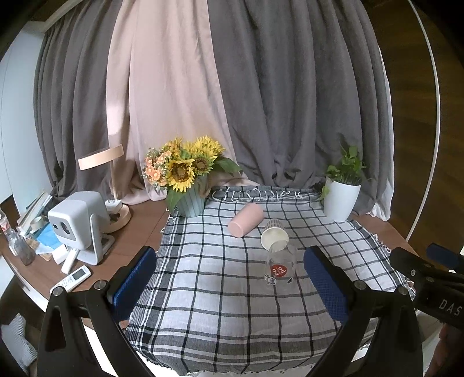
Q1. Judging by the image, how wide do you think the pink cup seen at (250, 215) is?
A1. 6.6 centimetres

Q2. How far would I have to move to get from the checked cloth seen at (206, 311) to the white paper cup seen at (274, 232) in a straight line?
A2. 25.9 centimetres

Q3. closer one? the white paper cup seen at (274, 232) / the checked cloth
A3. the checked cloth

